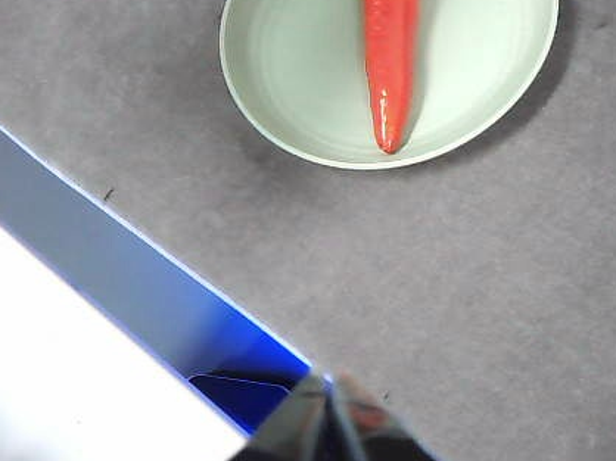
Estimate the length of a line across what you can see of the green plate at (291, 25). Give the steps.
True size ≈ 19.4 cm
Opposite edges: (220, 40), (551, 36)
Apparent size = sqrt((551 - 220)^2 + (40 - 36)^2) = 331 px
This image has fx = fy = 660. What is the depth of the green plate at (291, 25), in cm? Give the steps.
Distance = focal length * true size / apparent size = 660 * 19.4 / 331 = 38.7 cm
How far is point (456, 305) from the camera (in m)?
0.355
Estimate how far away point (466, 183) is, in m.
0.374
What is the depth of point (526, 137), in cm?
37.4
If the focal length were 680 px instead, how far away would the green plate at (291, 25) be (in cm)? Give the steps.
Distance = focal length * true size / apparent size = 680 * 19.4 / 331 = 39.9 cm
